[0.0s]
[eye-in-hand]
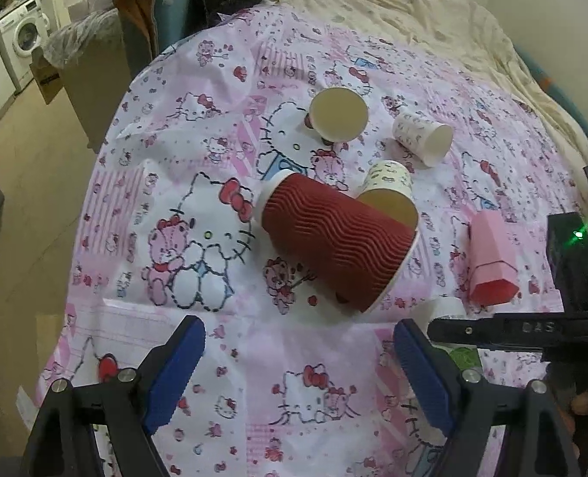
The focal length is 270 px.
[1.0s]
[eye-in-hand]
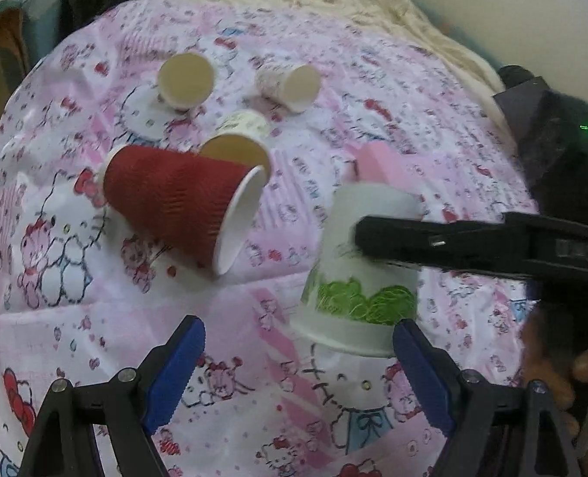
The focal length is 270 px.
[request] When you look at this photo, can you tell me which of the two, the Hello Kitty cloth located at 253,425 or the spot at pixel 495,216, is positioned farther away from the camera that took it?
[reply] The spot at pixel 495,216, I'd say.
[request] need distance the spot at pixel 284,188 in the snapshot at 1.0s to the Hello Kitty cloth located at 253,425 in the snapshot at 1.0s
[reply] Best guess: 230 mm.
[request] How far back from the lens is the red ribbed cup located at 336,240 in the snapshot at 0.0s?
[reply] Close to 197 mm.
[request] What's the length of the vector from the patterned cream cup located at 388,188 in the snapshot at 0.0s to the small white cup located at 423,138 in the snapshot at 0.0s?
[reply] ~142 mm
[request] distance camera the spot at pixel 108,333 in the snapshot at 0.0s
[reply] Depth: 178 mm.
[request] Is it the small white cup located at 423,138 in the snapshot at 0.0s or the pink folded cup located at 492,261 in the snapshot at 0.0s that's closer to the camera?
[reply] The nearer one is the pink folded cup.
